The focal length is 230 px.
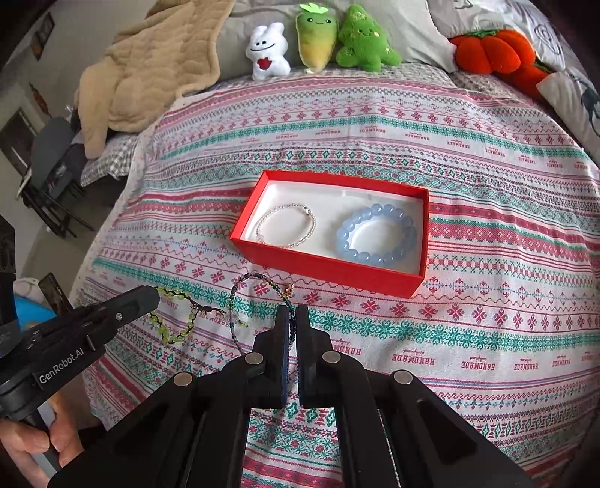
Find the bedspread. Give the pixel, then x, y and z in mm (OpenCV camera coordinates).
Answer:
(487, 300), at (207, 51, 178)

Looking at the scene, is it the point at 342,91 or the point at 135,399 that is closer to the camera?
the point at 135,399

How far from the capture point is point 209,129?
45.1 centimetres

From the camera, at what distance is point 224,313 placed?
0.26 metres

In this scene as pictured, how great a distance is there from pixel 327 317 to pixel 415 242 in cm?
11.3

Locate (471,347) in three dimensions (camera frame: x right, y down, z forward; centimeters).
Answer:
(17.9, 9.4, 16.6)

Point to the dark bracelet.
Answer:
[254, 300]

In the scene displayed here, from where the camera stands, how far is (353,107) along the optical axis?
34.5 centimetres

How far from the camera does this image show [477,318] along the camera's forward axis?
0.568ft

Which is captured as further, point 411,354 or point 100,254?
point 100,254

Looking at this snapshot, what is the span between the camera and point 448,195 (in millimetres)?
244

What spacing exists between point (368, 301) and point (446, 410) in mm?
186

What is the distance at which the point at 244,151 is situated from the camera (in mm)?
366

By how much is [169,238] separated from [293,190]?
20.6cm

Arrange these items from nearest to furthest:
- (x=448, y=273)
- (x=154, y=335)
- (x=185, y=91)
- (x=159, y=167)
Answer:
1. (x=448, y=273)
2. (x=154, y=335)
3. (x=159, y=167)
4. (x=185, y=91)

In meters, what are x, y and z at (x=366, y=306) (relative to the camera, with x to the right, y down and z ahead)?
(0.074, 0.054, 0.222)

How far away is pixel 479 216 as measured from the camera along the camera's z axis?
22.0 cm

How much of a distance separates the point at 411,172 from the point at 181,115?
1.952 ft

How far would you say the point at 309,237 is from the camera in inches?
9.19
